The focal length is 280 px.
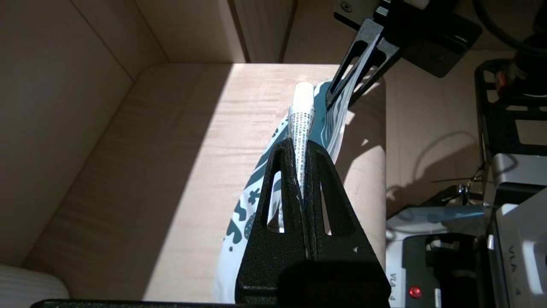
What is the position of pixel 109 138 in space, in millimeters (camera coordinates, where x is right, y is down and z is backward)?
(-217, -22, -368)

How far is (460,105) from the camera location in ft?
3.804

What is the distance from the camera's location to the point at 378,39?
0.218 m

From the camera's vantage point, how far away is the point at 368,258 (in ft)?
0.248

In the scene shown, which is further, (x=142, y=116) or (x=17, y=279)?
(x=142, y=116)

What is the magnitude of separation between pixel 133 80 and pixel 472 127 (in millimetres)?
1213

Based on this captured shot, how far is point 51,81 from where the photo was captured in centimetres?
30.5

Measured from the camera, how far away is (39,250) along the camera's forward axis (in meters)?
0.293

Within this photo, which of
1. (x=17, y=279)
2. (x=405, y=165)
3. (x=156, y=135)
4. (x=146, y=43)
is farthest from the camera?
(x=405, y=165)

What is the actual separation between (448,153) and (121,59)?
110.6cm

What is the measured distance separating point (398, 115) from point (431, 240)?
589mm

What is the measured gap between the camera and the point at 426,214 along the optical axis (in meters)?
0.739

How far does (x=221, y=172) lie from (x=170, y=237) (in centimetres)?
8.6

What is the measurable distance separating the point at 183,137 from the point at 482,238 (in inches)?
20.49

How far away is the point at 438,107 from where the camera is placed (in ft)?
3.824

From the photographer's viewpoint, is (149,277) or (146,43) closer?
(149,277)

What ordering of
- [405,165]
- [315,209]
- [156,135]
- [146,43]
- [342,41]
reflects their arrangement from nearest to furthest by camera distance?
[315,209] < [156,135] < [146,43] < [405,165] < [342,41]

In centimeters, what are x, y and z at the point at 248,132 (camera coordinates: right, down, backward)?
(-3.0, -2.8, -34.2)

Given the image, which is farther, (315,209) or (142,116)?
(142,116)

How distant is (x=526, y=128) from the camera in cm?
46.0

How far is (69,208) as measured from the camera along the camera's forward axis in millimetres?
317

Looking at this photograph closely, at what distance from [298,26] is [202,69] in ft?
4.692

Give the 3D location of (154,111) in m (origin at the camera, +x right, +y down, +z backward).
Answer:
(-0.163, -0.060, -0.383)
